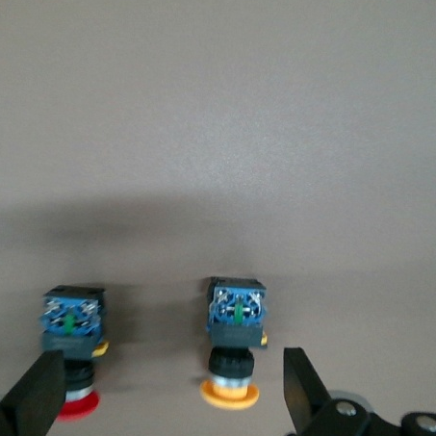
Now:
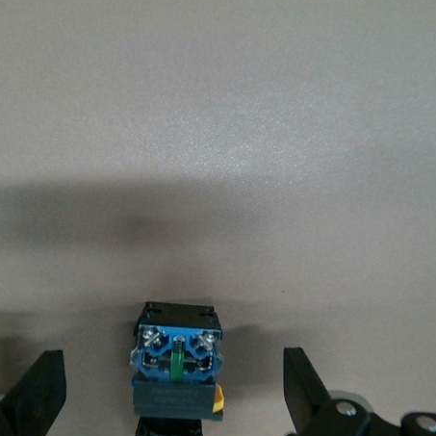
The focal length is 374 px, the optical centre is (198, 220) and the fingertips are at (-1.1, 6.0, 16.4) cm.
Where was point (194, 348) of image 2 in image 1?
[249, 302]
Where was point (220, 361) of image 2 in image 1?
[265, 311]
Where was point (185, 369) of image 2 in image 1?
[243, 315]
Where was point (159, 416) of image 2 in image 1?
[227, 345]
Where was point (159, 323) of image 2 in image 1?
[226, 286]
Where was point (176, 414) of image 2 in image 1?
[238, 344]
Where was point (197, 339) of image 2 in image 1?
[250, 296]
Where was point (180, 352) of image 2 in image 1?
[240, 304]
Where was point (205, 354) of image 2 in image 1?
[255, 306]
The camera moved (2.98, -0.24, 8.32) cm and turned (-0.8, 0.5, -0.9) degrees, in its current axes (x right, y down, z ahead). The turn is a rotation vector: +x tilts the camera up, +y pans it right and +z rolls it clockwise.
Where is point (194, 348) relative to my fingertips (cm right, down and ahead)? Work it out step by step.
In image 1: (249, 302)
Lens distortion: small
Corrected for the turn = (249, 302) rotated by (0.8, -0.5, 0.9) degrees = (244, 297)
Disparity in y = 297 - 348 = -51 px
Pixels from centre = 297 - 220 = 77 px
Depth = (focal length × move down - pixels from centre × move ahead) / disparity = (374 × (-0.24) - 77 × 8.32) / (-51) = (-89.76 - 640.64) / (-51) = -730.4 / (-51) = 14.3 cm
Right of the camera = (x - centre x) × depth / focal length = (194 - 198) × 14.3 / 374 = -0.2 cm
Down from the camera = (y - centre y) × depth / focal length = (348 - 220) × 14.3 / 374 = 4.9 cm
From the fingertips = (right, down, depth) - fingertips = (-0.2, 4.9, 14.3) - (-1.1, 6.0, 16.4) = (0.9, -1.1, -2.1) cm
Between the fingers? maybe
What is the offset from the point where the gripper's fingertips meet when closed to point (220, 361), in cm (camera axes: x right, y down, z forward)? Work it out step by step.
In image 1: (265, 311)
Lens distortion: small
Corrected for the turn = (265, 311) rotated by (0.8, -0.5, 0.9) degrees = (260, 306)
Disparity in y = 306 - 361 = -55 px
Pixels from centre = 306 - 220 = 86 px
Depth = (focal length × move down - pixels from centre × move ahead) / disparity = (374 × (-0.24) - 86 × 8.32) / (-55) = (-89.76 - 715.52) / (-55) = -805.28 / (-55) = 14.6 cm
Right of the camera = (x - centre x) × depth / focal length = (220 - 198) × 14.6 / 374 = 0.9 cm
Down from the camera = (y - centre y) × depth / focal length = (361 - 220) × 14.6 / 374 = 5.5 cm
From the fingertips = (right, down, depth) - fingertips = (0.9, 5.5, 14.6) - (-1.1, 6.0, 16.4) = (2.0, -0.5, -1.8) cm
Between the fingers? yes
